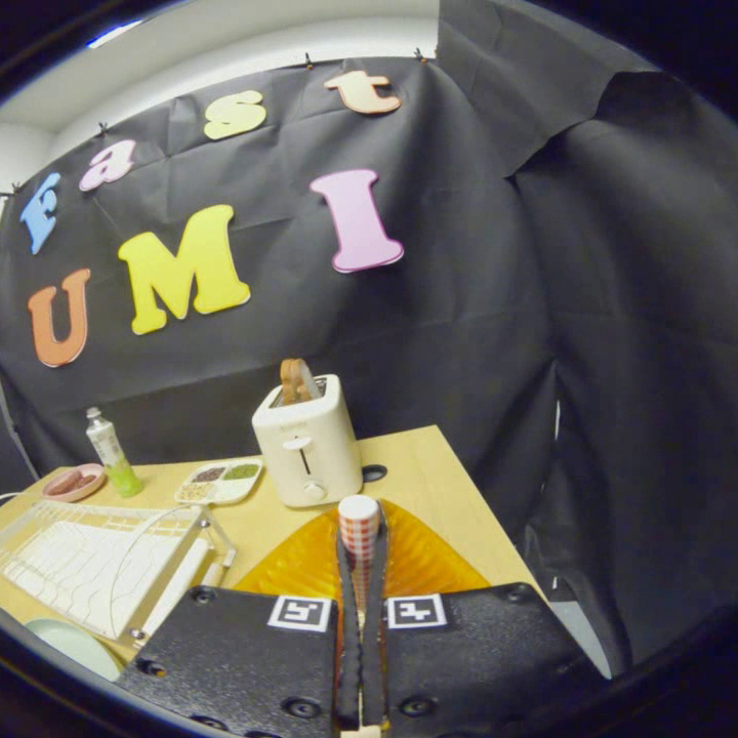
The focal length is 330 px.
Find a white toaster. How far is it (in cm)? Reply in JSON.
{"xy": [305, 428], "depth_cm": 41.3}
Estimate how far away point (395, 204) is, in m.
0.698
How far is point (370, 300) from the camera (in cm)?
74.2
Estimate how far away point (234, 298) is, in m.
0.724
